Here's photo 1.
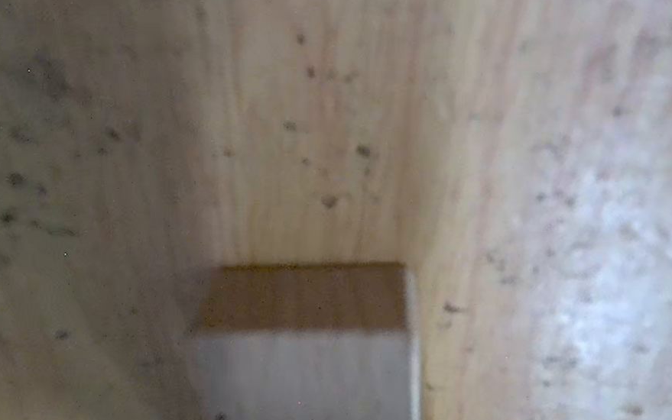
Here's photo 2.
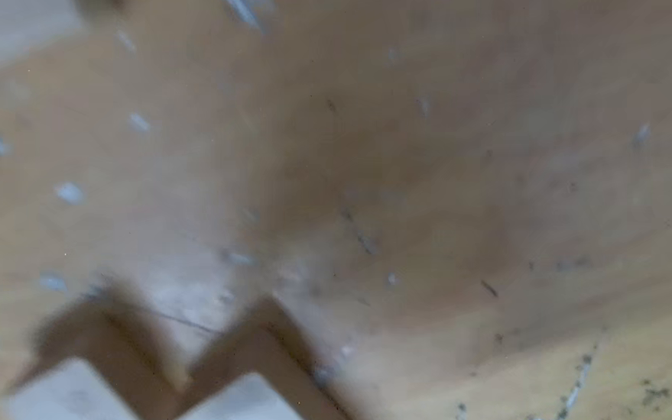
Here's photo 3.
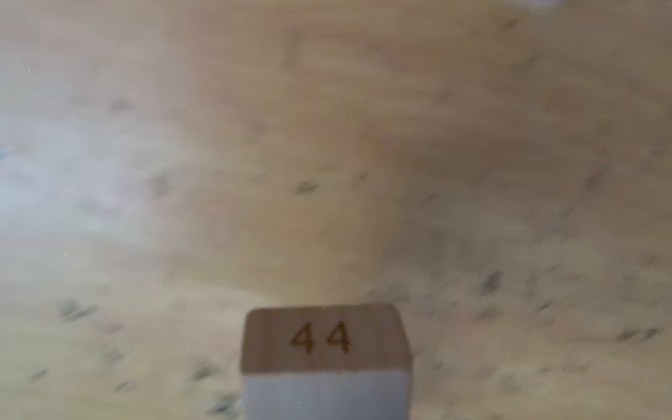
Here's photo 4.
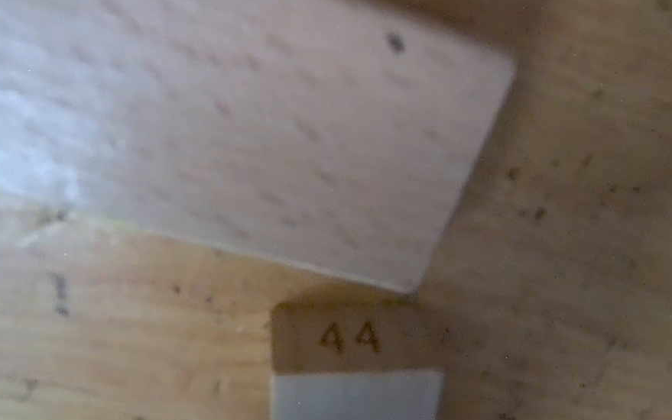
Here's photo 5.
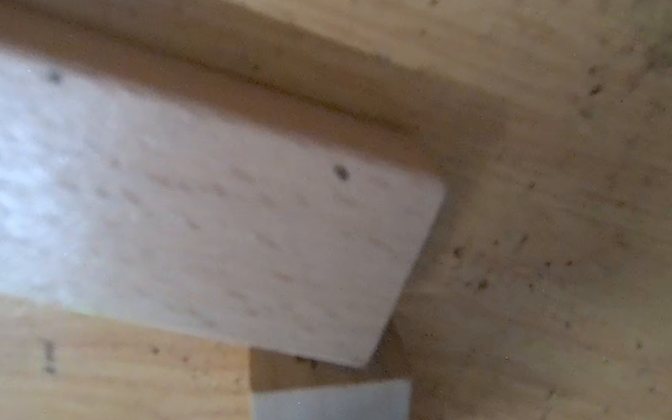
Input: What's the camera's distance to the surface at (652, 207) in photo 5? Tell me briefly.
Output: Approximately 8 centimeters.
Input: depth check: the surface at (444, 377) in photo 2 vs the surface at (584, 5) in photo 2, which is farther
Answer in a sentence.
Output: The surface at (444, 377) in photo 2 is further.
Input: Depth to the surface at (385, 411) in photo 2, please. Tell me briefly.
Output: 12 centimeters from the camera.
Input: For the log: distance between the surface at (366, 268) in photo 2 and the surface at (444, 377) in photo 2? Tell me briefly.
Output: Around 3 centimeters.
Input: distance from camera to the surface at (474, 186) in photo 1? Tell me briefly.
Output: 6 centimeters or so.
